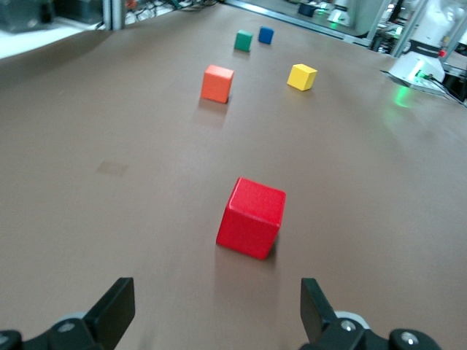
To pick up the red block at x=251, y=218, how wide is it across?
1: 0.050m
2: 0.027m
1
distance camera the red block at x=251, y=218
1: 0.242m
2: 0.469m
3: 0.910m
1
